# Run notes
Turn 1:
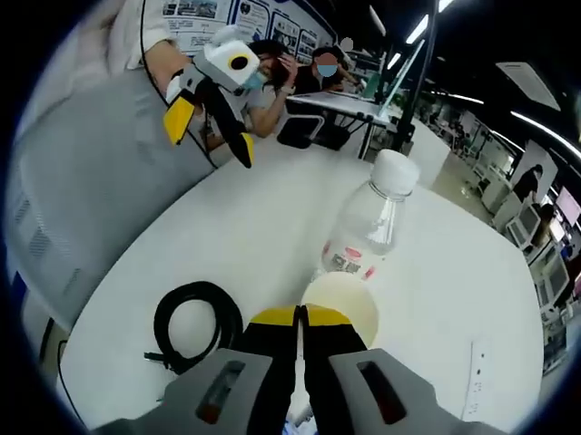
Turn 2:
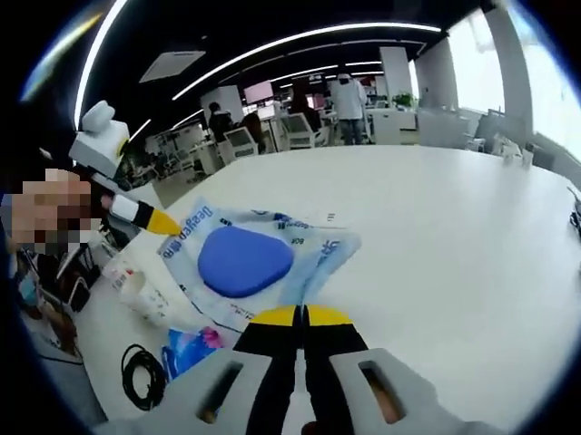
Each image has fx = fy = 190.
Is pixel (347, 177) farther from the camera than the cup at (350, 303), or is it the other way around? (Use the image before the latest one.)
pixel (347, 177)
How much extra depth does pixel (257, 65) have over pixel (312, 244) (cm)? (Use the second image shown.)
372.9 cm
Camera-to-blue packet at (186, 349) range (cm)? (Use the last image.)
16.7 cm
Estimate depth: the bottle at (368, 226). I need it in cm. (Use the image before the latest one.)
13.2 cm
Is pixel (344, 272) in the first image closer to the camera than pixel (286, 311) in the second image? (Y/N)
N
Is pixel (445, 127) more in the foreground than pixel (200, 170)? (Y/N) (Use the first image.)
N
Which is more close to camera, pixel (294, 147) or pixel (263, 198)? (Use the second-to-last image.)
pixel (263, 198)
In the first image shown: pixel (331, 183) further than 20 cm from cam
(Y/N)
Y
